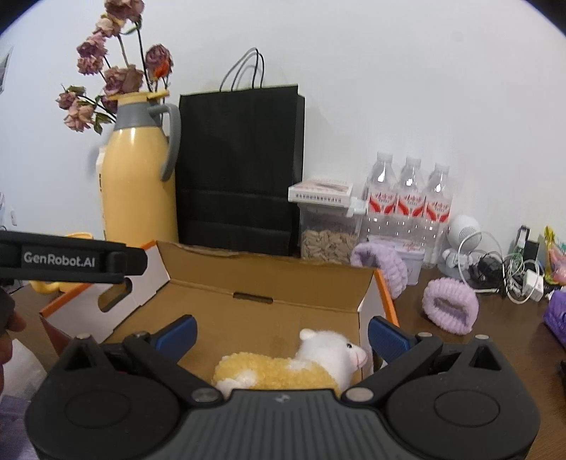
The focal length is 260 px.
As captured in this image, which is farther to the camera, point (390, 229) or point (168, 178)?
point (390, 229)

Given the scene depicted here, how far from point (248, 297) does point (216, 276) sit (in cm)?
5.5

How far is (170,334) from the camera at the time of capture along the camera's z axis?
10.2 centimetres

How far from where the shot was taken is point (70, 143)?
2.111 feet

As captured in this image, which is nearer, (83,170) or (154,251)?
(154,251)

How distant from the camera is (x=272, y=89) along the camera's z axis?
1.278ft

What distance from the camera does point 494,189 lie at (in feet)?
1.481

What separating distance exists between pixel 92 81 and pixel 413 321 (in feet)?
3.519

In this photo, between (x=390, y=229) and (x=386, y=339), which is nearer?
(x=386, y=339)

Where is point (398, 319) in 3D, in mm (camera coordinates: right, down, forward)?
(163, 91, 341)

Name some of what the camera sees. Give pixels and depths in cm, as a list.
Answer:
- cardboard box [261,279]: 36.1 cm
- plush sheep [293,368]: 18.2 cm

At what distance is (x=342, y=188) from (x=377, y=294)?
220mm

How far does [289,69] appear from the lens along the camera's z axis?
46.4 cm

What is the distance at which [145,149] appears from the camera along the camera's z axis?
0.354m

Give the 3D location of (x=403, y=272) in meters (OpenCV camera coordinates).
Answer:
(0.180, 0.025, 0.368)

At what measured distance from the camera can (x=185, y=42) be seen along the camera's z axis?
46.8 cm

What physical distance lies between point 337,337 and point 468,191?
1.600 feet

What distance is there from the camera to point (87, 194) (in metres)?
0.696
